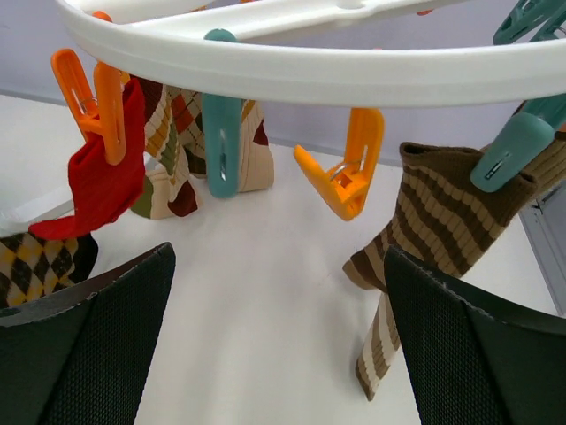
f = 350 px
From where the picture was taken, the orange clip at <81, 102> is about 7 inches away.
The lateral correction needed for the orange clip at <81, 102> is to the left.
